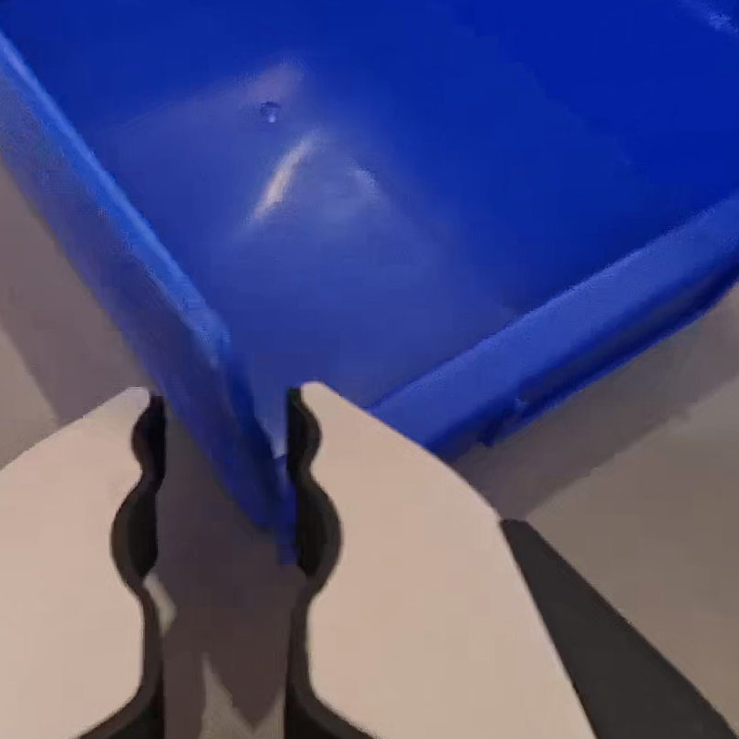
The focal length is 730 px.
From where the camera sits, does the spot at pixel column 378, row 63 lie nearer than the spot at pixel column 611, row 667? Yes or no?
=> no
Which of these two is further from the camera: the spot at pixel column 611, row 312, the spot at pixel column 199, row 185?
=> spot at pixel column 199, row 185
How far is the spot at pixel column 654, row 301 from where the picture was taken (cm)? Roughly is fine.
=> 19
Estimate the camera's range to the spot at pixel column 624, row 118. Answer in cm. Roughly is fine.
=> 28
